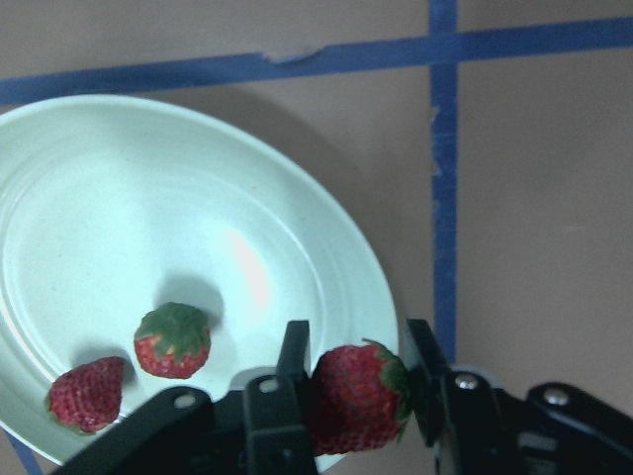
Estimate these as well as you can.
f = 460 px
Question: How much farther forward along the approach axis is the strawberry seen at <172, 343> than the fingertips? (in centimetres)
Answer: 3.6

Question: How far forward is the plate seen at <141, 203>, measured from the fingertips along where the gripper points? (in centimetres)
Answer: 4.6

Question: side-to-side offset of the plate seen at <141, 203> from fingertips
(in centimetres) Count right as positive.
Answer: -9.1

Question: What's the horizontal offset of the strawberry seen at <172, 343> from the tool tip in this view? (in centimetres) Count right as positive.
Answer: -7.8

